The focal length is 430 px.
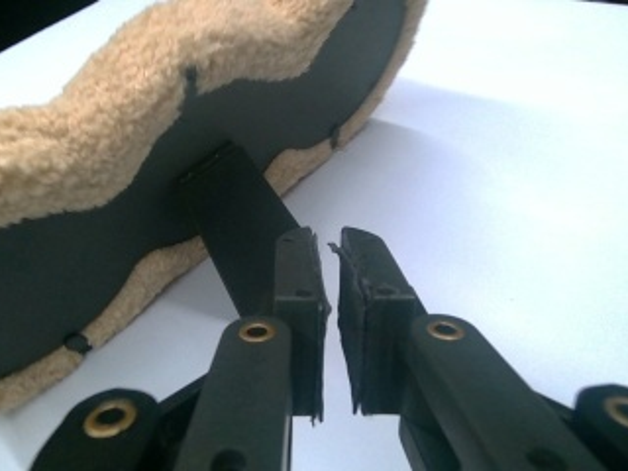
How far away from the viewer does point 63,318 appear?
0.173 metres

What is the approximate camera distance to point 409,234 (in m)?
0.229

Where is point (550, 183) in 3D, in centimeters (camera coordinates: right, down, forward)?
(13.0, -2.9, 24.1)

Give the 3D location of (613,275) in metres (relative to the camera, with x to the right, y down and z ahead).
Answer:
(0.137, 0.018, 0.202)

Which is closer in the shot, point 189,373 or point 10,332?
point 10,332

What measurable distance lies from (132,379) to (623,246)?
0.239 m

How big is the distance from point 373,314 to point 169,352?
0.488 ft

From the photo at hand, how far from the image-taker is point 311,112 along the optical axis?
22.3 cm

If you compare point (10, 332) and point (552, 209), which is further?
point (552, 209)

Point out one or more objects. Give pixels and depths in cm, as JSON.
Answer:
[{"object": "black strut", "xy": [232, 222], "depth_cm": 17.6}]

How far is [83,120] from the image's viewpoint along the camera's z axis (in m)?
0.117

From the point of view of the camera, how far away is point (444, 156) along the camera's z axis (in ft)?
0.871

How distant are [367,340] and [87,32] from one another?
51.4 cm

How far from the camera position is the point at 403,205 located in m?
0.243

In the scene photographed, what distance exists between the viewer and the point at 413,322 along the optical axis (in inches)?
2.96

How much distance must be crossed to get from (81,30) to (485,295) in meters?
0.497

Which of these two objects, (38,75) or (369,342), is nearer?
(369,342)

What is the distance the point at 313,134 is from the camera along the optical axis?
23.7cm
